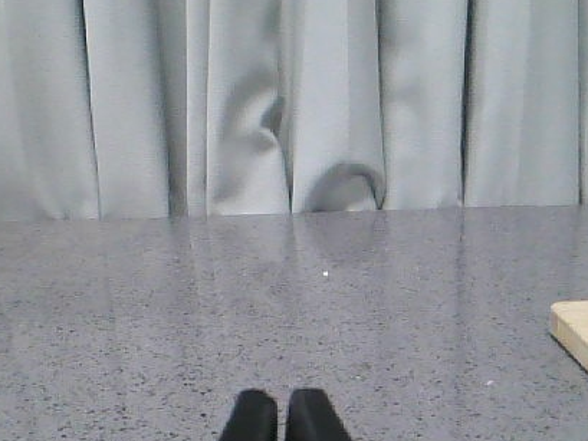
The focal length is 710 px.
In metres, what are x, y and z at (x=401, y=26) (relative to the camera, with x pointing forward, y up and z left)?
(0.712, 0.192, -0.107)

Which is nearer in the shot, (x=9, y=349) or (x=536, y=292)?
(x=9, y=349)

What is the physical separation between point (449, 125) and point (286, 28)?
19.1 cm

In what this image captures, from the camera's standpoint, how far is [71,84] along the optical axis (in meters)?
0.70

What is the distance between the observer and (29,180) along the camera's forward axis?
0.72 meters

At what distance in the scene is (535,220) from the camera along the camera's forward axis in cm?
67.5

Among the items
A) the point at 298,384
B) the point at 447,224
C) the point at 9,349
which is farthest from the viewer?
the point at 447,224

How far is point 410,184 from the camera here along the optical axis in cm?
74.1

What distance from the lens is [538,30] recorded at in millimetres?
690

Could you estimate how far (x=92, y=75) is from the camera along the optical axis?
700 millimetres

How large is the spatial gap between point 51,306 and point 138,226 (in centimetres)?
21.5

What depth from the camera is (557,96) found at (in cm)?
71.4

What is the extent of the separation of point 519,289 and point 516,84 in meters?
0.28

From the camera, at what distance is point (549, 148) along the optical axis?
726 mm

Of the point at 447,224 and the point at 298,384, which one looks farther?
the point at 447,224

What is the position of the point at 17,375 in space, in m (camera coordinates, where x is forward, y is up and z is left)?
(0.392, -0.087, 0.154)

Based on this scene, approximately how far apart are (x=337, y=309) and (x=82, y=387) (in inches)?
6.88

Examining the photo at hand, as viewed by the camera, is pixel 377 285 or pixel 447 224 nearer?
pixel 377 285

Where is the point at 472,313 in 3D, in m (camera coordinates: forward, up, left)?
(0.459, -0.060, -0.115)

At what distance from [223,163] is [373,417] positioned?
1.417 ft

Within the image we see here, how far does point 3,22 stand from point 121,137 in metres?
0.15

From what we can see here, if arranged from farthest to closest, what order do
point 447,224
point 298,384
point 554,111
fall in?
1. point 554,111
2. point 447,224
3. point 298,384

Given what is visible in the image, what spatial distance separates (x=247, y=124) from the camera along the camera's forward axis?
2.381 ft
